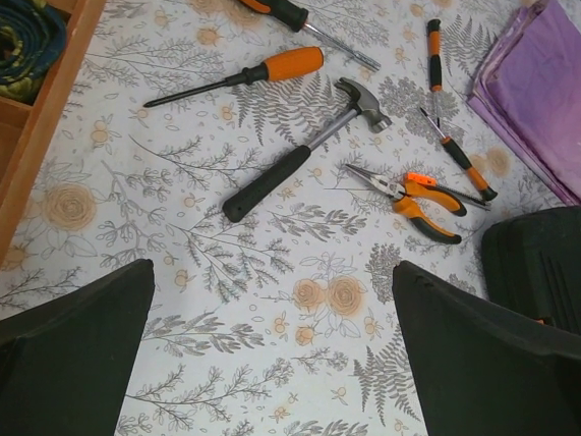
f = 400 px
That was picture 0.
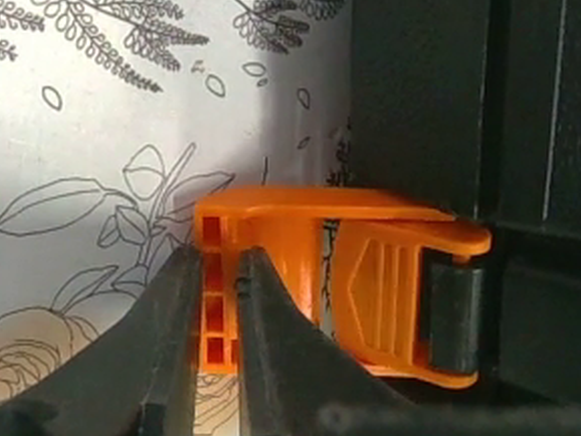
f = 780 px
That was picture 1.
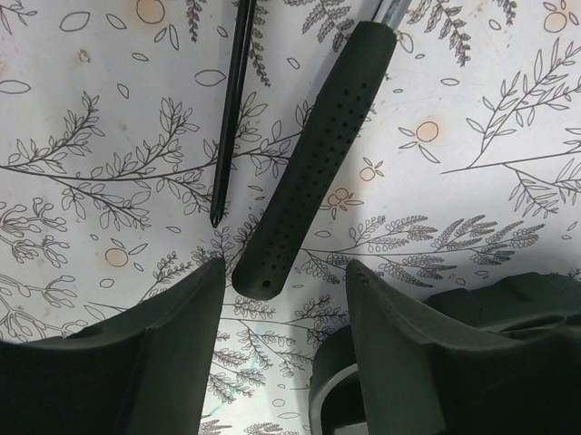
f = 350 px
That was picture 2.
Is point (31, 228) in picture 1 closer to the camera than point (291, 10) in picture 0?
yes
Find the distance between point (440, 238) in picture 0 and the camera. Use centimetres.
43.9 cm
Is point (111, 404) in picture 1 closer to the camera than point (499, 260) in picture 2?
yes
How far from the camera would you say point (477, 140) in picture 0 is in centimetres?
50.6 cm
